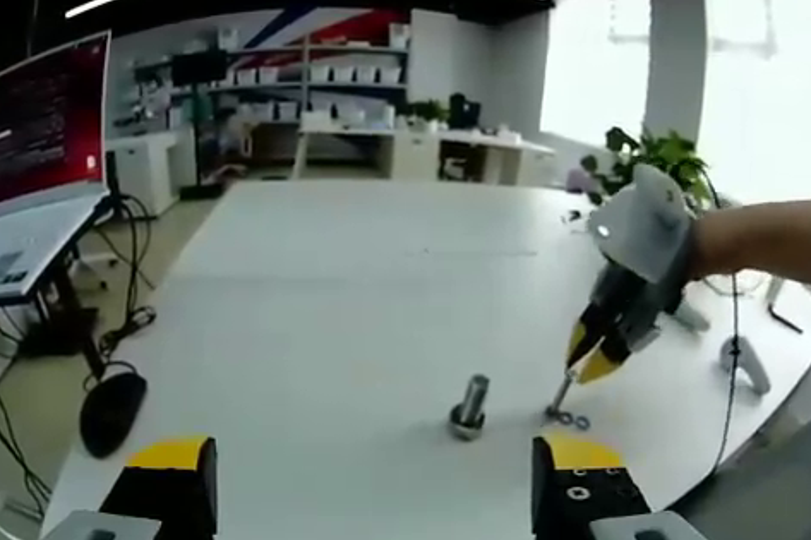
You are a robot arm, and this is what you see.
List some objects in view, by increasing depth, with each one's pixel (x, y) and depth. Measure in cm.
- black computer mouse: [110, 410], 29.4 cm
- metal bolt: [467, 419], 32.0 cm
- white desk: [153, 168], 284.5 cm
- white desk: [405, 155], 304.5 cm
- green potted plant: [431, 112], 324.9 cm

